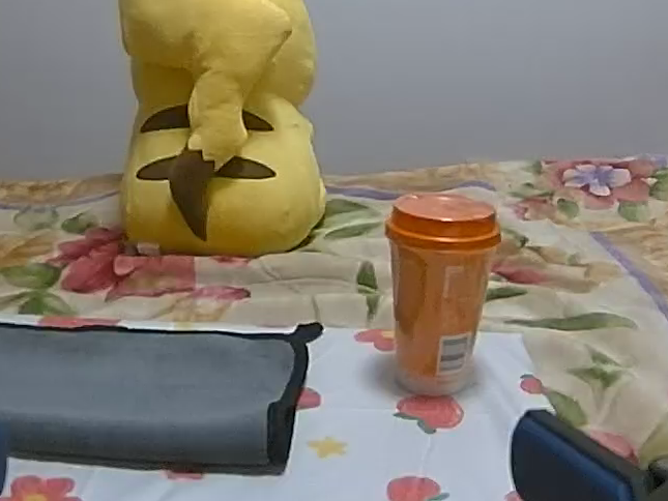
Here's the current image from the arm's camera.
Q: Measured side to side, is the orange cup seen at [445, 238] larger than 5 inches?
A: no
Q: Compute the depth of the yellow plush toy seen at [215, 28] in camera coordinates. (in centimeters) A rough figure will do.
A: 79
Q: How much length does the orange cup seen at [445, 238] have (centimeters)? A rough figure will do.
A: 14
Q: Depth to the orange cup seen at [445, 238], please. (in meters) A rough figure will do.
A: 0.50
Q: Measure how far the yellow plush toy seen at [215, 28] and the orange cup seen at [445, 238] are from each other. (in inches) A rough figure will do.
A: 16
